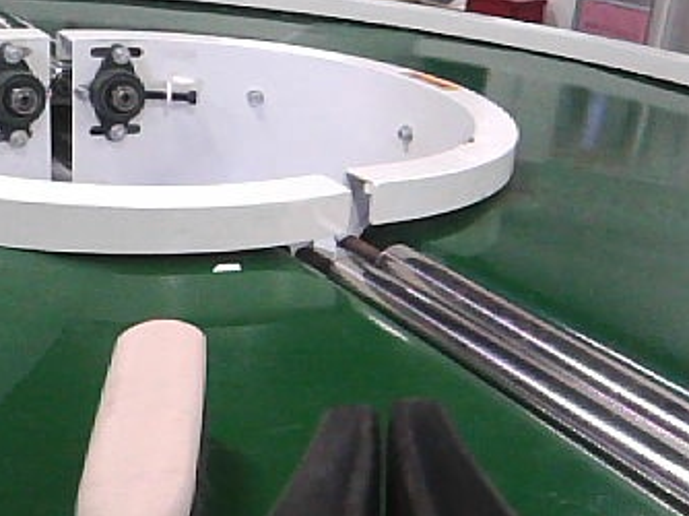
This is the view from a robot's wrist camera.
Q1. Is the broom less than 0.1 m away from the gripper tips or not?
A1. no

